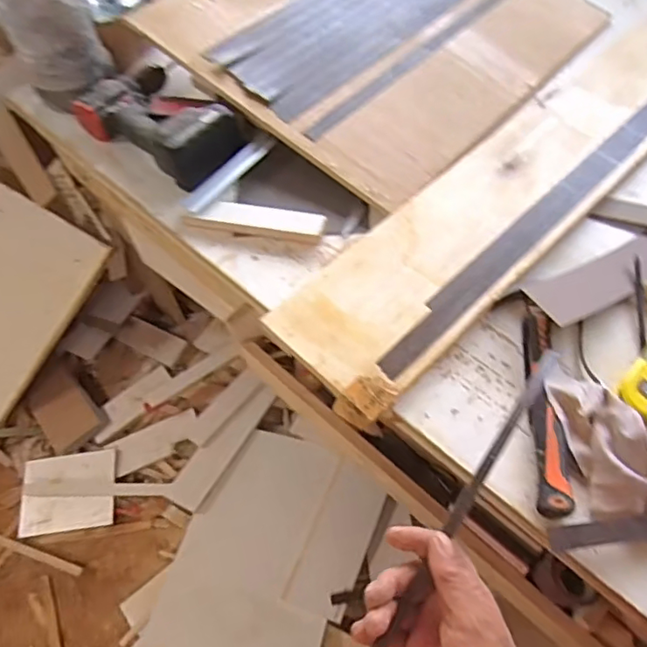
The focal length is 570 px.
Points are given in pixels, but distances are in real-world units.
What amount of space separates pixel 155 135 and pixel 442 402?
51.7cm

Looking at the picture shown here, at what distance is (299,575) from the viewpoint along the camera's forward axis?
3.897 ft

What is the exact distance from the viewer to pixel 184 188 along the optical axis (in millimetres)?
785

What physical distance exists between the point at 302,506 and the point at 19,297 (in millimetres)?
811

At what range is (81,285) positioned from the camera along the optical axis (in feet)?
4.57

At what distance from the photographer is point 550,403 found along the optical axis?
1.882 ft

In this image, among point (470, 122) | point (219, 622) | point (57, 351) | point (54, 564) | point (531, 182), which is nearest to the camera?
point (531, 182)

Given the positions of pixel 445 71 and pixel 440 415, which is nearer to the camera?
pixel 440 415

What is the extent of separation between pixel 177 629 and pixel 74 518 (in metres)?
0.38

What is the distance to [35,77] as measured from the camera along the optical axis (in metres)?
0.86

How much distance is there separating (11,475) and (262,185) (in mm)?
1057

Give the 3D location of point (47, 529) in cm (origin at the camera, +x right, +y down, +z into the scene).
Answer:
(-61.9, 46.8, 134.9)

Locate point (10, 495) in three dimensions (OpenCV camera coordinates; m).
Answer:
(-0.730, 0.406, 1.412)

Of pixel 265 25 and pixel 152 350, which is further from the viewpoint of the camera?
pixel 152 350

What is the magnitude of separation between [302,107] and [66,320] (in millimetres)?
888

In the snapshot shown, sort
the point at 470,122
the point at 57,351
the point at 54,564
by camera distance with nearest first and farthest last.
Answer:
the point at 470,122
the point at 54,564
the point at 57,351

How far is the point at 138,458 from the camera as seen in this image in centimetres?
141.2

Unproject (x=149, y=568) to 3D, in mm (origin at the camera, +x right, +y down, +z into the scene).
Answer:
(-386, 553, 1314)

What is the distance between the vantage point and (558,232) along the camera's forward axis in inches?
27.04

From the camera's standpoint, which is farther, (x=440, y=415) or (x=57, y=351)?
(x=57, y=351)

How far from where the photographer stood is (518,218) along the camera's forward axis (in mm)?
704

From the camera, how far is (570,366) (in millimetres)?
625

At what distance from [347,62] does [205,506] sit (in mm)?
939
